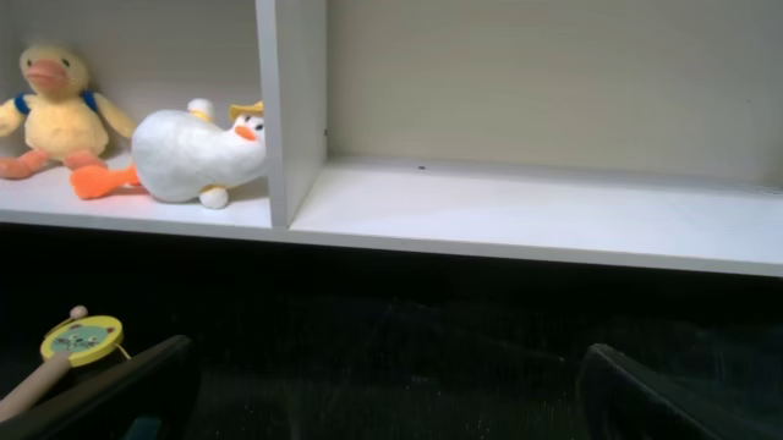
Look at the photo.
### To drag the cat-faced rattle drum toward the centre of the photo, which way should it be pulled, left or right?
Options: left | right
right

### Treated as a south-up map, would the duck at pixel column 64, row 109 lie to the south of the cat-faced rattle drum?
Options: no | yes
yes

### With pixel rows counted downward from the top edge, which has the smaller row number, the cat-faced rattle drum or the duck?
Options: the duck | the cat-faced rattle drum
the duck

